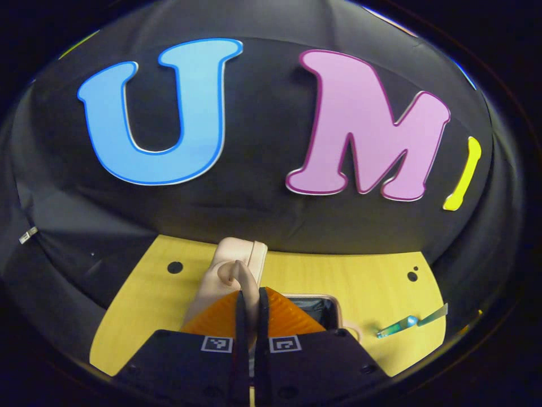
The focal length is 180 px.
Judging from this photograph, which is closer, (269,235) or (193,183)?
(193,183)

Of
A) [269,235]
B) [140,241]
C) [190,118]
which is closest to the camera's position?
[190,118]

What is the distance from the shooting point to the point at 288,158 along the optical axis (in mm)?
296

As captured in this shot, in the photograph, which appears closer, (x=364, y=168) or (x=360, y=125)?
(x=360, y=125)

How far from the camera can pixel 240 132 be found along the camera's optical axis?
259mm

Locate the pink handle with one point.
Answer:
[234,273]

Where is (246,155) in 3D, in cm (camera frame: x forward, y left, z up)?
(29.0, 4.0, 9.1)

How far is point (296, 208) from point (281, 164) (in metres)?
0.123

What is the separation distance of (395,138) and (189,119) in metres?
0.358

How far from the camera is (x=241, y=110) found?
9.31 inches

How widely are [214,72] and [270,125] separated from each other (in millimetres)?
131

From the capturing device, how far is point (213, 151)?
0.275 m

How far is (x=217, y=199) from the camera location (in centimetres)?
36.2

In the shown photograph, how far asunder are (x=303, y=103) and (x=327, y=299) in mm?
473

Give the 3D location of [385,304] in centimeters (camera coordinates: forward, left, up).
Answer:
(40.5, -37.7, -35.5)

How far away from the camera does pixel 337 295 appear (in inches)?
17.83

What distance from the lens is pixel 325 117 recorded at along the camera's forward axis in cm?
24.3

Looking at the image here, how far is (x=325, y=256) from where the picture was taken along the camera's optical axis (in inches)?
23.20
